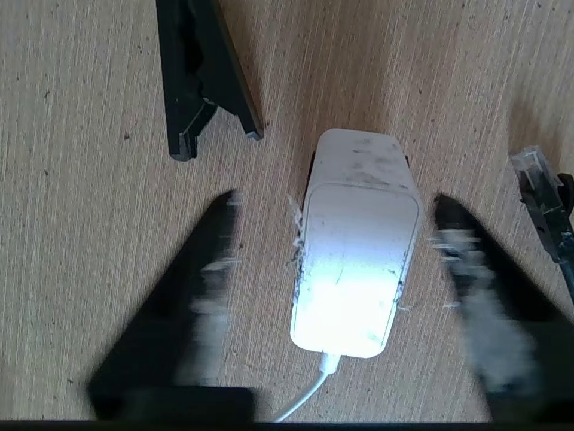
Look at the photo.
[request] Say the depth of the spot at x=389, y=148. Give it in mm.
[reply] Somewhere near 112 mm.
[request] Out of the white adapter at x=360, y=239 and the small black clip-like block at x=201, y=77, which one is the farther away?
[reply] The farther one is the small black clip-like block.
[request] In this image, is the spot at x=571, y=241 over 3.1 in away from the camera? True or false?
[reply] true
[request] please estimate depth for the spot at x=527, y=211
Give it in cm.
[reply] Its depth is about 14.3 cm.
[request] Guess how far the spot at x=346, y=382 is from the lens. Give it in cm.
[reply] Somewhere near 16.5 cm.
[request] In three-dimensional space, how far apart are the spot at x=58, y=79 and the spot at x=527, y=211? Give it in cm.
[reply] Roughly 18.6 cm in a straight line.
